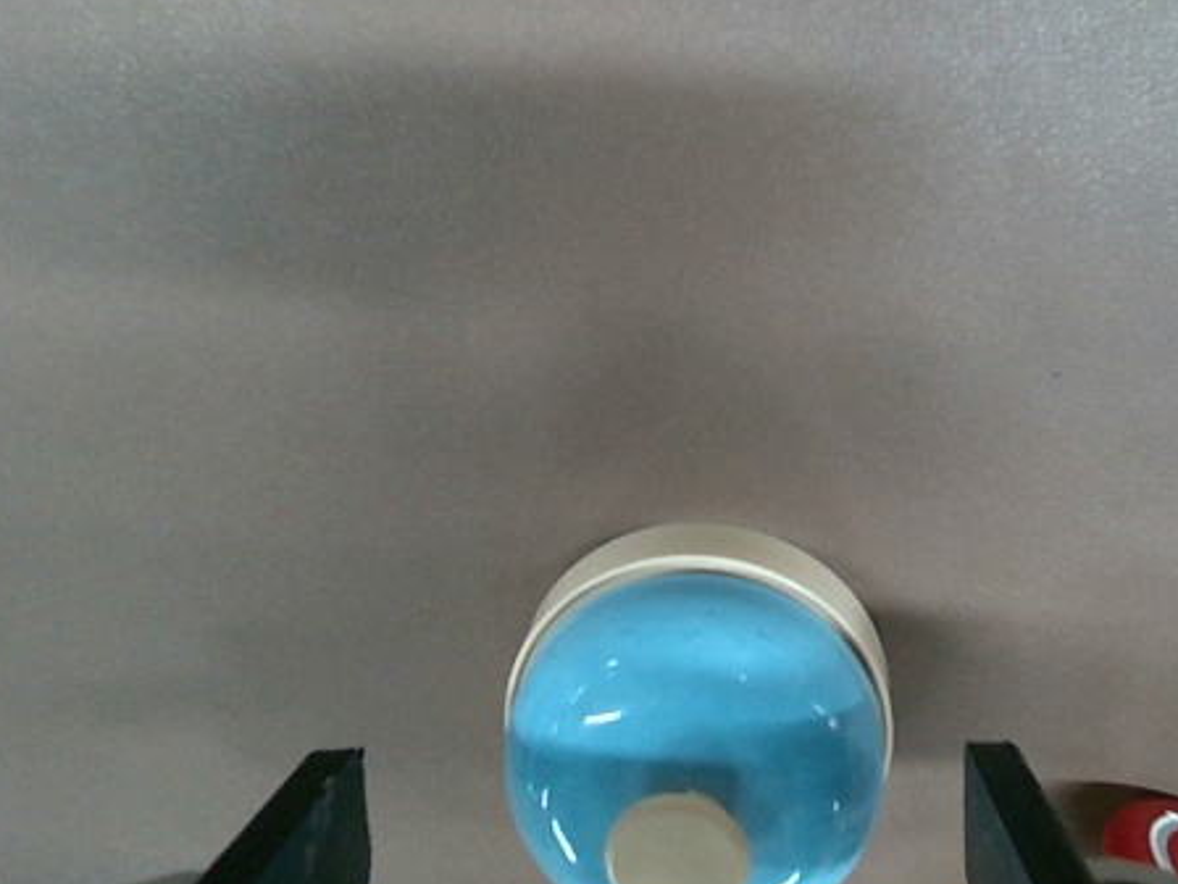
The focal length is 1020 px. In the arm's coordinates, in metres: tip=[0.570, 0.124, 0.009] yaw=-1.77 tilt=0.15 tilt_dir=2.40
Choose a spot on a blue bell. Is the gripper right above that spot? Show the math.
Blue bell: at (698, 732)
Going straight down, the gripper lands at: (664, 764)
Offset right in the picture ≈ 0.008 m
Offset up in the picture ≈ 0.019 m
Picture right, in the arm's axes = (cos(yaw), sin(yaw)) = (cos(-1.77), sin(-1.77)) = (-0.198, -0.980)
Picture up, in the arm's axes = (-sin(yaw), cos(yaw)) = (0.980, -0.198)
Move = offset right × picture right + offset up × picture up = 0.008 × (-0.198, -0.980) + 0.019 × (0.980, -0.198) = (0.017, -0.012) m
Target = tip + move = (0.570, 0.124) + (0.017, -0.012) = (0.587, 0.112) m
Length of the move = √(0.017² + (-0.012)²) = 0.021 m
Lined up (within 0.02 m)? 0.021 ≥ 0.02, so no
